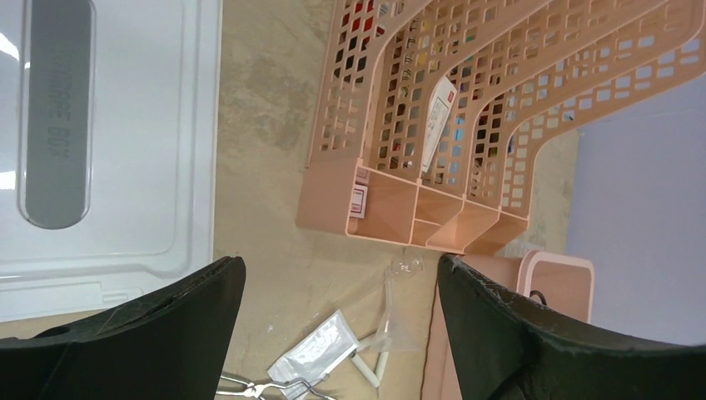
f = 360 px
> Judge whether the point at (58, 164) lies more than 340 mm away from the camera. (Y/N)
N.
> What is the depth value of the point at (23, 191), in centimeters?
I'd say 23.3 cm.
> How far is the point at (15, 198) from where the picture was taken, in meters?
Roughly 0.231 m from the viewpoint.
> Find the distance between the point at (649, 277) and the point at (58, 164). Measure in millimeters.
approx 922 mm
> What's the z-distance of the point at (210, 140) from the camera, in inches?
Roughly 12.1 in.
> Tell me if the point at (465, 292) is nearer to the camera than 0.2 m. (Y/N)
Y.
